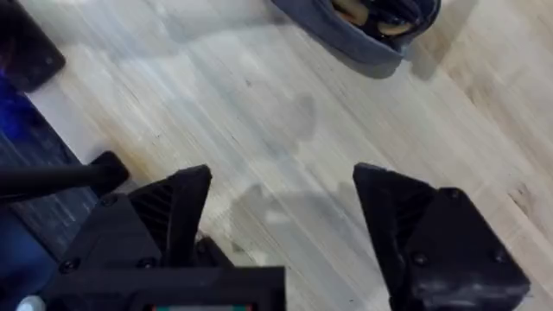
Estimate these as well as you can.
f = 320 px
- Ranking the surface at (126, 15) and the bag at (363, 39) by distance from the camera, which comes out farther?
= surface at (126, 15)
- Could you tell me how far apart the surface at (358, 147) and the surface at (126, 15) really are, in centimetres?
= 36
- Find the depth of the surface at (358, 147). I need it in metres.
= 0.42
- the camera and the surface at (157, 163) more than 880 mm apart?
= no
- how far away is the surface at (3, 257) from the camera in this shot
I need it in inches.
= 51
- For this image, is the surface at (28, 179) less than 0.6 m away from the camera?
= yes
